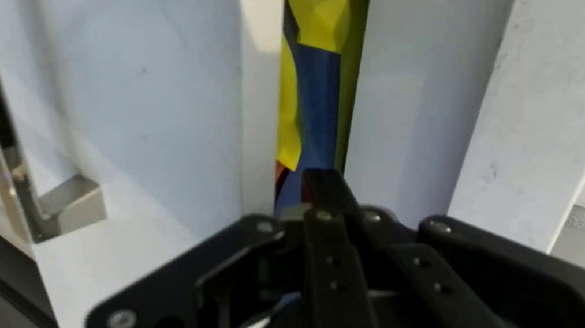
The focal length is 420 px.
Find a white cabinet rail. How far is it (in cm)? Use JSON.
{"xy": [414, 86], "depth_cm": 19.1}
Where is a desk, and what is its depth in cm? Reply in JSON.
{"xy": [518, 86], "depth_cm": 16.0}
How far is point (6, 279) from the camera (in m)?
0.582
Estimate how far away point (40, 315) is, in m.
0.541
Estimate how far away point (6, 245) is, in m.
0.631
